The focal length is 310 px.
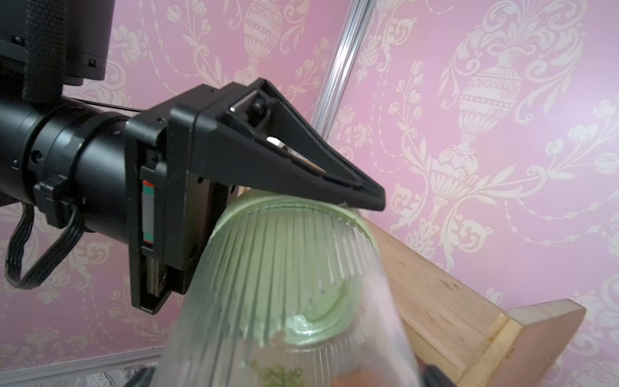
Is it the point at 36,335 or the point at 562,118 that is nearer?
the point at 562,118

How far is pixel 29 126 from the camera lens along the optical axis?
0.418 feet

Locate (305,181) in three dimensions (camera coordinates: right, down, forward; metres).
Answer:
(-0.002, -0.004, 0.117)

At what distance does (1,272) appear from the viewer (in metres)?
0.47

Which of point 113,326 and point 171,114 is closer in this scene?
point 171,114

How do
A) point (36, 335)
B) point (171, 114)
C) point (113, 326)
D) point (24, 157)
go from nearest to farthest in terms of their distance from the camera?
point (171, 114), point (24, 157), point (36, 335), point (113, 326)

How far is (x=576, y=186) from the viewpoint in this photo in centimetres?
42.1

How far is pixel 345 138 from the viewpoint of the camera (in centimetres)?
72.0

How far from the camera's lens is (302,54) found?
67.3cm

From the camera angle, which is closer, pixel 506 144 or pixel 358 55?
pixel 506 144

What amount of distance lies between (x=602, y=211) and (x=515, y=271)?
11.5 cm

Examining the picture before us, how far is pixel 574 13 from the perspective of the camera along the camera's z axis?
44.8cm

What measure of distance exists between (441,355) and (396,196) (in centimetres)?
39.1

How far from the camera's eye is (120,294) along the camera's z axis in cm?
60.7

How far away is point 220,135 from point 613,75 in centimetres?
51.3

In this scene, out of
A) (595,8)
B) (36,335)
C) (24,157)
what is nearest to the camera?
(24,157)

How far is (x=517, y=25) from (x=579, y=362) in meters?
0.43

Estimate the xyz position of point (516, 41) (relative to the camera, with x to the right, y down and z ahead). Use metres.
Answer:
(0.301, -0.206, 0.493)

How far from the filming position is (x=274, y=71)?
2.123ft

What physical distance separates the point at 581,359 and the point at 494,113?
320 mm

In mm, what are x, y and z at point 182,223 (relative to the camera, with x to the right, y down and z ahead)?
(-51, 11, 118)

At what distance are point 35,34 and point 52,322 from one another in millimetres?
644

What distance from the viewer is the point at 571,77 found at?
0.44 m
